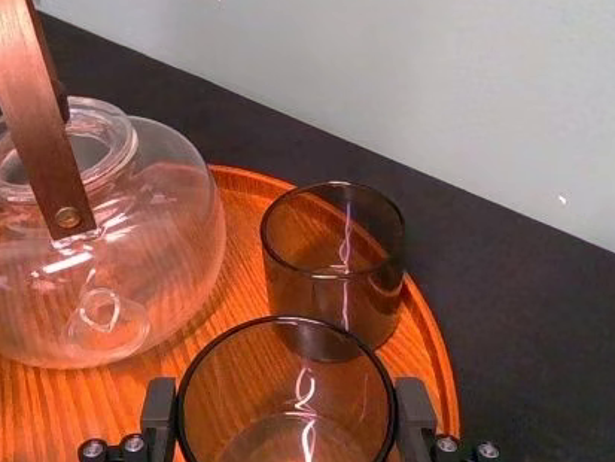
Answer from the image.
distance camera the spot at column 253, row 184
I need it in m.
Roughly 0.375 meters.
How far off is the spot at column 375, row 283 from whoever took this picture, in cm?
Roughly 25.3 centimeters.
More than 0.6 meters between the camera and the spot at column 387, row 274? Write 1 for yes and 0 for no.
0
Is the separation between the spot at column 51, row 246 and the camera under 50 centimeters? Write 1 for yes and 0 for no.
1
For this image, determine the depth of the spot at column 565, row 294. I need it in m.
Roughly 0.315 meters.
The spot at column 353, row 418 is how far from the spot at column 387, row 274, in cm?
Roughly 7.2 centimeters.
